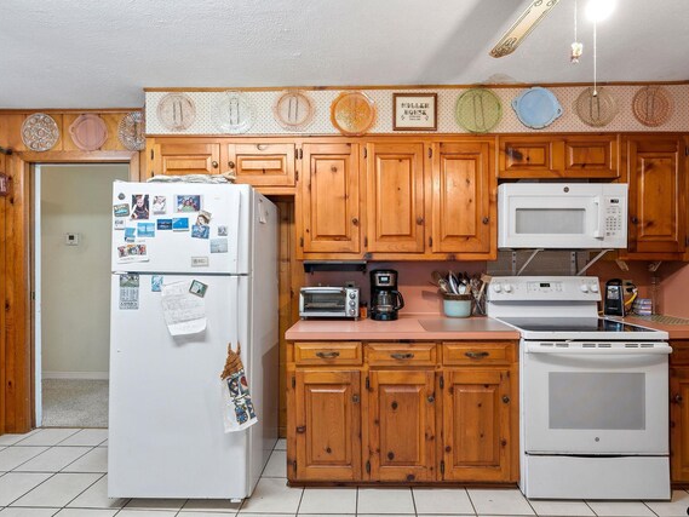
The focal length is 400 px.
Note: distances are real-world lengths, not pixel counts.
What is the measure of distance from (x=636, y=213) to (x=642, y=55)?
2.97 feet

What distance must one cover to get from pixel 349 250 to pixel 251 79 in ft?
3.92

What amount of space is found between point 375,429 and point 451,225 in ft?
4.18

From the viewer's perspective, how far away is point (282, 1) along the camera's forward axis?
171 cm

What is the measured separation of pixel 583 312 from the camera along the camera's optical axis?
8.24ft

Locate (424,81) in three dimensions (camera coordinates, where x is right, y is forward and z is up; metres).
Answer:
(0.49, 2.42, 1.09)

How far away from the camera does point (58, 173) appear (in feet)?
13.5

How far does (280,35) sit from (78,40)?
1.02 metres

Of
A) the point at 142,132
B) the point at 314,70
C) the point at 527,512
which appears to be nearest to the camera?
the point at 527,512

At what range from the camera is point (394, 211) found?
2.47m

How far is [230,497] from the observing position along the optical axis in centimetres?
198

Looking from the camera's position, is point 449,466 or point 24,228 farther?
point 24,228

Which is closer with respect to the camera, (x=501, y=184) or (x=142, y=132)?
(x=501, y=184)

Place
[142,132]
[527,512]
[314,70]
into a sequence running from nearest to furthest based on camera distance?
[527,512] → [314,70] → [142,132]

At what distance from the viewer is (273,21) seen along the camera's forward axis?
6.06 ft

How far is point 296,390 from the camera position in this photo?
84.6 inches

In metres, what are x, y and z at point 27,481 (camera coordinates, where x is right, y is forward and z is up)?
(-1.78, 2.30, -1.26)

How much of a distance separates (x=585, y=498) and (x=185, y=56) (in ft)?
10.2

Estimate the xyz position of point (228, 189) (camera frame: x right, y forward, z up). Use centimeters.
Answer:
(-57, 197, 34)

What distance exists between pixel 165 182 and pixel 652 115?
2887 millimetres

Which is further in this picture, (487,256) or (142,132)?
(142,132)

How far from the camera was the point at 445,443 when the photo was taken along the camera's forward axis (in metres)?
2.10

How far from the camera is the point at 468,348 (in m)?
2.10
